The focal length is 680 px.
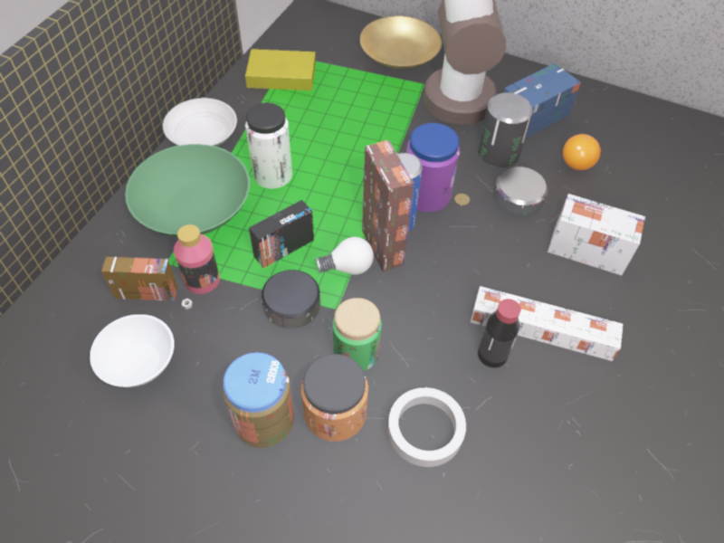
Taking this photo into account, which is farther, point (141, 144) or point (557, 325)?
point (141, 144)

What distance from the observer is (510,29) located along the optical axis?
1.349 meters

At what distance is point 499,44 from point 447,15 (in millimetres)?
98

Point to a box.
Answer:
(386, 204)

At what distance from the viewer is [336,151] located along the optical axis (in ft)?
3.941

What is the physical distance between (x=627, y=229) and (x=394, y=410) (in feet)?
1.452

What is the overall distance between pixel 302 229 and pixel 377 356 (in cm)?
23.3

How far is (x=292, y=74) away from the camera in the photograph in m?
1.277

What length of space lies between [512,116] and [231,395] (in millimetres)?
641

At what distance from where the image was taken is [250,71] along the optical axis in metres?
1.280

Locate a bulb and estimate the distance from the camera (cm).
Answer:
(347, 257), 100.5 cm

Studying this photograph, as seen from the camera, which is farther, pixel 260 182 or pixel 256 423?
pixel 260 182

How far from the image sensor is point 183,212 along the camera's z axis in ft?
3.631

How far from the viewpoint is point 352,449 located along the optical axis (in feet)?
2.901

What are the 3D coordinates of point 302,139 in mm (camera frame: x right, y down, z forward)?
(-106, -235, 1217)

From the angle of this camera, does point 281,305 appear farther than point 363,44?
No

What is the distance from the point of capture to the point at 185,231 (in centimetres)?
94.7

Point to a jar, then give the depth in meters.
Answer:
[269,145], 1.059 meters

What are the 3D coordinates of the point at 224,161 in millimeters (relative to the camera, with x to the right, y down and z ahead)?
(-228, -183, 1133)

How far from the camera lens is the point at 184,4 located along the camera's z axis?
56.10 inches
